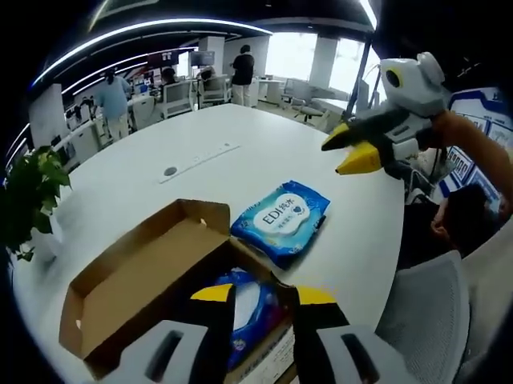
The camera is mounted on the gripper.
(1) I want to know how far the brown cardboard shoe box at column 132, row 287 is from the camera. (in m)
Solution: The camera is 0.149 meters from the brown cardboard shoe box at column 132, row 287.
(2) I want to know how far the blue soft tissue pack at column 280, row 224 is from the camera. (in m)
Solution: The camera is 0.273 meters from the blue soft tissue pack at column 280, row 224.
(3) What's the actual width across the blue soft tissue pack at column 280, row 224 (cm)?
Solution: The blue soft tissue pack at column 280, row 224: about 11.4 centimeters.
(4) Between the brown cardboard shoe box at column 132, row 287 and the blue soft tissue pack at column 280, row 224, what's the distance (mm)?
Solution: I get 243 millimeters.
